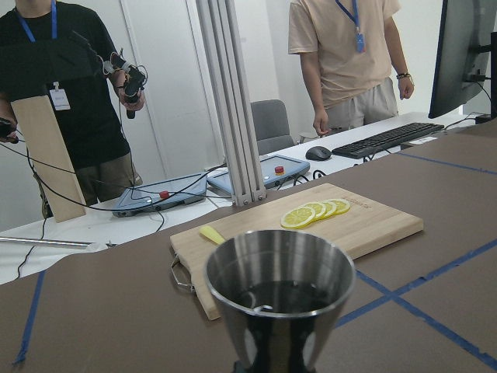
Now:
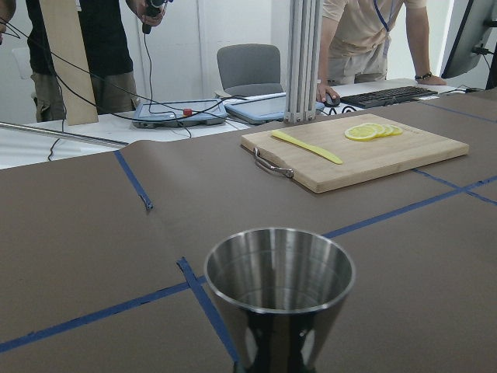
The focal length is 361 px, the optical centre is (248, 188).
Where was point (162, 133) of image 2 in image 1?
[138, 220]
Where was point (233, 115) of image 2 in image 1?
[216, 188]
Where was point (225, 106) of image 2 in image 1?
[207, 180]
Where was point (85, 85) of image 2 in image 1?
[69, 183]
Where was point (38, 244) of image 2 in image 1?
out of view
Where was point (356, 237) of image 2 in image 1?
out of view
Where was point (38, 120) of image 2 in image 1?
[43, 214]
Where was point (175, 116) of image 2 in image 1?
[151, 201]
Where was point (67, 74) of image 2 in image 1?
[50, 176]
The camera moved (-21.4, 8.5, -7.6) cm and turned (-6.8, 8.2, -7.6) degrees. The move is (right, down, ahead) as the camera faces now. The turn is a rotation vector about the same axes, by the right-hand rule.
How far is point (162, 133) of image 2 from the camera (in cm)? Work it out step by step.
In image 1: (138, 220)
Lens distortion: small
Corrected for the turn = (138, 220) rotated by (6.8, -8.2, 7.6) degrees = (78, 159)
Parallax in x = 78 − 162 = -84 px
Pixels from centre = 78 − 248 = -170 px
Depth = (focal length × move right − pixels from centre × move ahead) / parallax = (361 × (-21.4) − (-170) × (-7.6)) / (-84) = (-7725.4 − 1292) / (-84) = -9017.4 / (-84) = 107.3 cm
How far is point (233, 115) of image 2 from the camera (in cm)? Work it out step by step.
In image 1: (216, 188)
Lens distortion: small
Corrected for the turn = (216, 188) rotated by (6.8, -8.2, 7.6) degrees = (166, 137)
Parallax in x = 166 − 233 = -67 px
Pixels from centre = 166 − 248 = -82 px
Depth = (focal length × move right − pixels from centre × move ahead) / parallax = (361 × (-21.4) − (-82) × (-7.6)) / (-67) = (-7725.4 − 623.2) / (-67) = -8348.6 / (-67) = 124.6 cm
